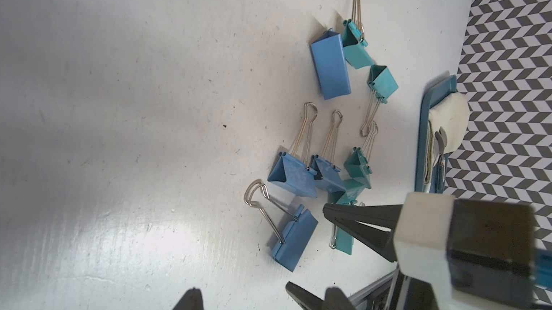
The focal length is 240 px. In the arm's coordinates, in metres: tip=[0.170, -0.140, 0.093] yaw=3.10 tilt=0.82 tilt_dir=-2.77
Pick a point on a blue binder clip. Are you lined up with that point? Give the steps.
Blue binder clip: at (287, 252)
Where the gripper would land if lowered straight down: (165, 229)
Error right in the picture ≈ 0.108 m
Error up in the picture ≈ -0.053 m
Picture right, in the arm's axes = (cos(yaw), sin(yaw)) = (cos(3.10), sin(3.10)) = (-0.999, 0.042)
Picture up, in the arm's axes = (-sin(yaw), cos(yaw)) = (-0.042, -0.999)
Move = error right × picture right + error up × picture up = 0.108 × (-0.999, 0.042) + (-0.053) × (-0.042, -0.999) = (-0.106, 0.057) m
New position = tip + move = (0.170, -0.140) + (-0.106, 0.057) = (0.064, -0.083) m
Distance to move = √((-0.106)² + 0.057²) = 0.120 m
Lined up (within 0.02 m)? 0.120 ≥ 0.02, so no
